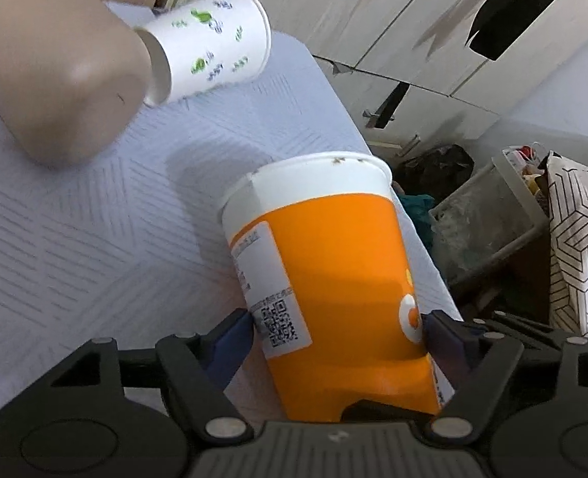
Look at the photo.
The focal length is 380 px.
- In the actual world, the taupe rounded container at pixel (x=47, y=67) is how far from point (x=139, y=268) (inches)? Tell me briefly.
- Looks like 3.9 inches.
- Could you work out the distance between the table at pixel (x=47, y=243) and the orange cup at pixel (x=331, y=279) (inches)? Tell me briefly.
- Best guess: 5.1 inches.
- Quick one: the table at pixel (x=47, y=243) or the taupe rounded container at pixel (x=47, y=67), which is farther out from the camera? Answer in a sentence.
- My answer is the table.
